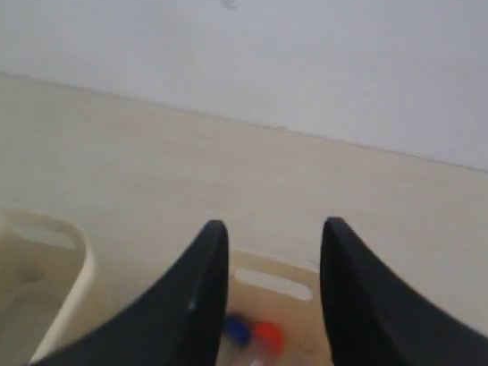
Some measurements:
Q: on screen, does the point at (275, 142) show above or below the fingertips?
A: In the photo, the point at (275, 142) is above the fingertips.
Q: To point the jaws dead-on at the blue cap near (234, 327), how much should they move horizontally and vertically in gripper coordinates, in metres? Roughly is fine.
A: The gripper should go 0.04 m to the left and 0.29 m down.
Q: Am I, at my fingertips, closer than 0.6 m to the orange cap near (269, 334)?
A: yes
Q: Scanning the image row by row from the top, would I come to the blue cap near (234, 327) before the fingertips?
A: No.
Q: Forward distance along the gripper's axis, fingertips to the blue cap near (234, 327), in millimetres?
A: The blue cap near (234, 327) is 275 mm ahead.
